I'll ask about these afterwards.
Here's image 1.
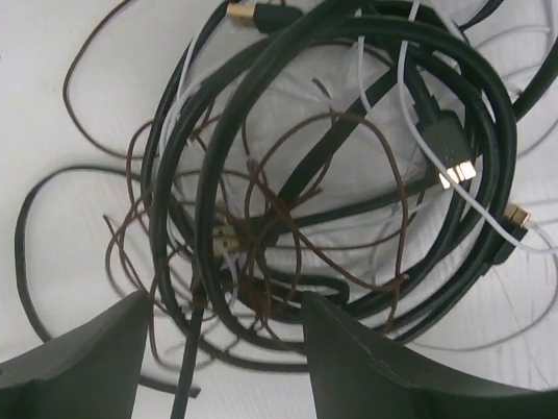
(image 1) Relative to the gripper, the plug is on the right.
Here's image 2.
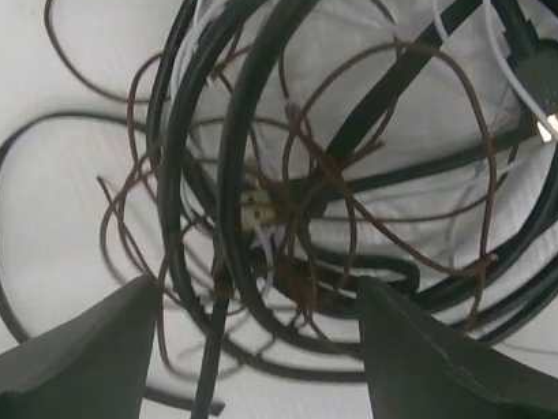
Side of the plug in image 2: right.
